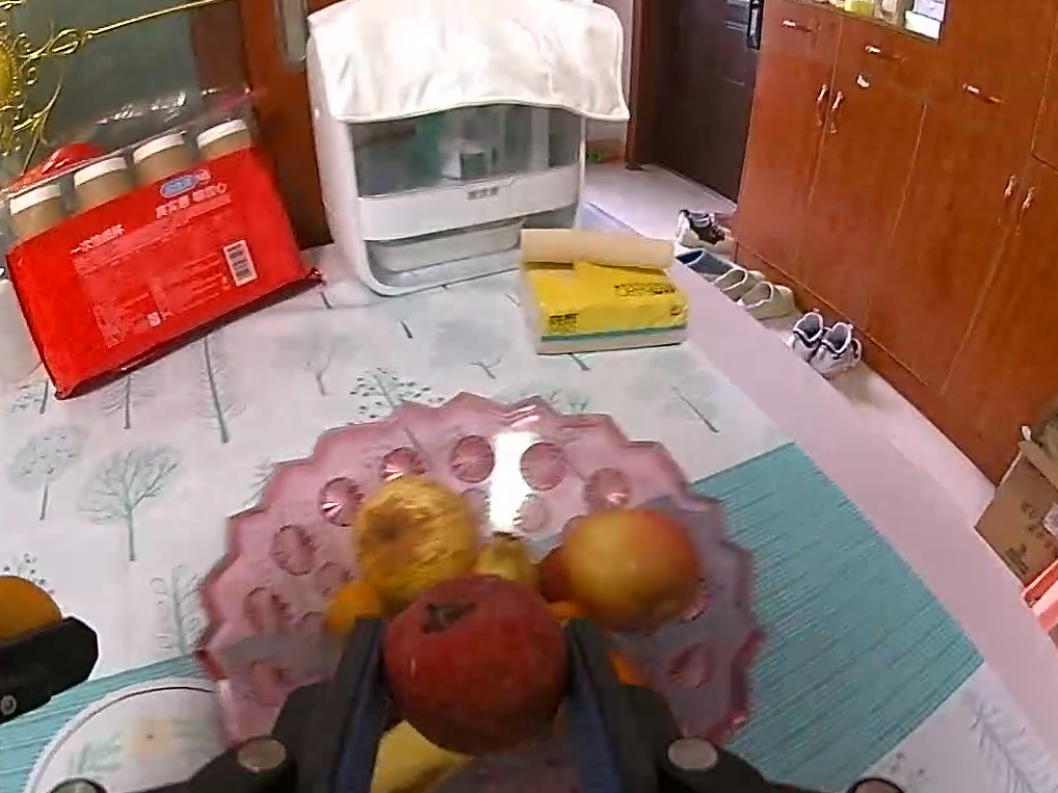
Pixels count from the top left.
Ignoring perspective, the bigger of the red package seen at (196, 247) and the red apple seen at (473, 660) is the red package.
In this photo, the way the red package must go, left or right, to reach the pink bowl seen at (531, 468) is right.
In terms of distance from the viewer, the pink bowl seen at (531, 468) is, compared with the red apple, farther.
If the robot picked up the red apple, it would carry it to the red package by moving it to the left in the frame.
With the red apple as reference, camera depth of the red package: farther.
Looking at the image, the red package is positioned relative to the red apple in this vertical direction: up.
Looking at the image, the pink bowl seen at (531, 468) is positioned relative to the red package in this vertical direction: down.
